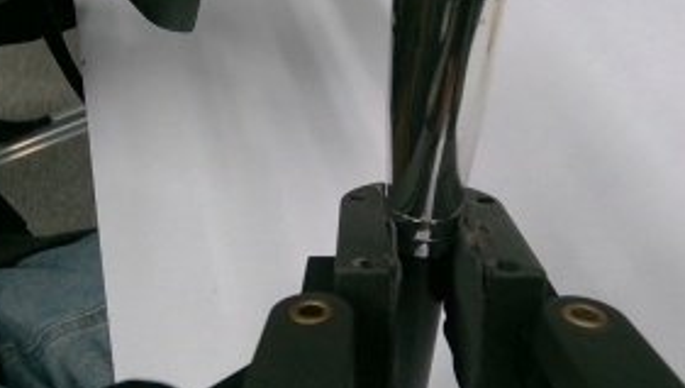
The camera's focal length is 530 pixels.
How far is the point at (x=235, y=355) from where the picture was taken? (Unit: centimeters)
Around 19.9 centimeters.
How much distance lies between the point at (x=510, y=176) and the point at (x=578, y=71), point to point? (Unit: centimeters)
Around 6.1 centimeters.
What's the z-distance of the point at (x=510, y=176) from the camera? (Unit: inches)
Around 8.2 inches.
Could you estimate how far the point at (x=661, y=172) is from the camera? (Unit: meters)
Around 0.194 meters.
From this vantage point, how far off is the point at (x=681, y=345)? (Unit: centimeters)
Around 16.4 centimeters.
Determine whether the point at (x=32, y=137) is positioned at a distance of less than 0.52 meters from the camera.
Nope.
